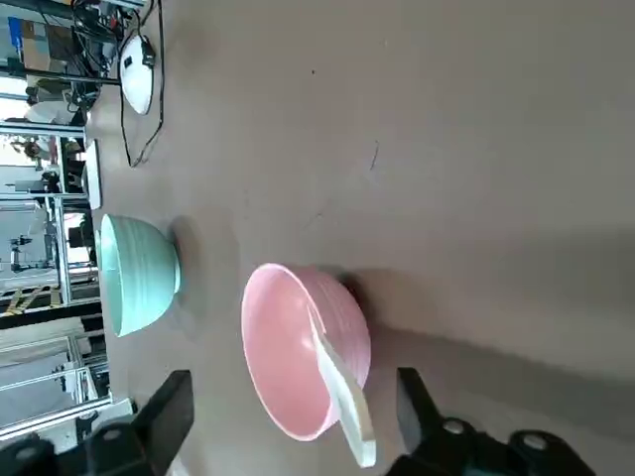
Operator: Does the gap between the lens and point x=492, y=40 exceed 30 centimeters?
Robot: No.
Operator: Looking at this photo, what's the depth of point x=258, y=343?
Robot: 30.9 centimeters.
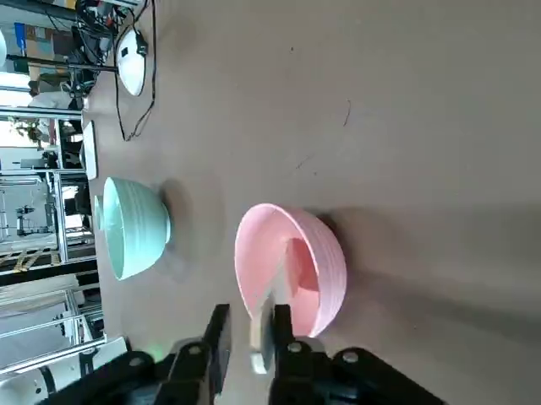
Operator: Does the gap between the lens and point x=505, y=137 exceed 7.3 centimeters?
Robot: Yes.
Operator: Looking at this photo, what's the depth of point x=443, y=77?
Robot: 20.0 centimeters.
